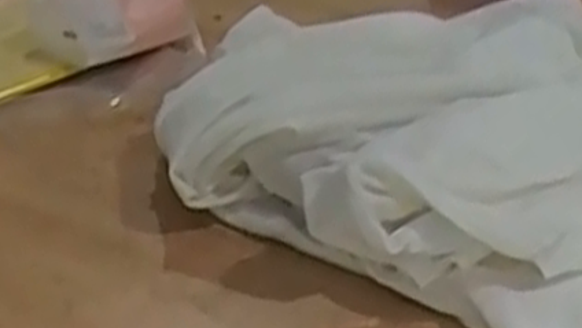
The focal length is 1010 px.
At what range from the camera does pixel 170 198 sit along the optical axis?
68.6 cm

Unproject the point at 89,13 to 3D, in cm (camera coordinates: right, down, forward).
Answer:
(-16.4, -12.3, 81.3)

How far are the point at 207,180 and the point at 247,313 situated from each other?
0.095m

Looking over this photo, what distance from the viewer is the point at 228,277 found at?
0.625 m

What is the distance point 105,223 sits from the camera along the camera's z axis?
675 mm

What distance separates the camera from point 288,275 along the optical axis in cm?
63.2

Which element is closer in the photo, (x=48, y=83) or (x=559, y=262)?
(x=559, y=262)

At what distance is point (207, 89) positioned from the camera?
677 mm

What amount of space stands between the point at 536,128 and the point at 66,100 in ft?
1.183

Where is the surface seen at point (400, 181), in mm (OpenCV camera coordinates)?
(58, 10, 544)

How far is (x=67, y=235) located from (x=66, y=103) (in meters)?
0.146

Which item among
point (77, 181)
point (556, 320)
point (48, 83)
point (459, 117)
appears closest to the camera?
point (556, 320)

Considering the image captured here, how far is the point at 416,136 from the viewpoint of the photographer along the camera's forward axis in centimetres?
59.4

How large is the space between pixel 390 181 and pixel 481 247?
0.094 metres

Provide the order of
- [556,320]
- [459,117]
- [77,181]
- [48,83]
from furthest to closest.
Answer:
1. [48,83]
2. [77,181]
3. [459,117]
4. [556,320]

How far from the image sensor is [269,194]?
67.7 cm

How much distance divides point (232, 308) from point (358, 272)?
84 millimetres

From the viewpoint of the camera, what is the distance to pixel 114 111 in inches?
31.27

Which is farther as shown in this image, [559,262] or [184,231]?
[184,231]

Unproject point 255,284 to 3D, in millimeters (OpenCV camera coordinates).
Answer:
(-22, 74, 622)

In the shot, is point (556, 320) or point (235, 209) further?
point (235, 209)

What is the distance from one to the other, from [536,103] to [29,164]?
358 mm

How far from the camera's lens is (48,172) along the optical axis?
2.383ft
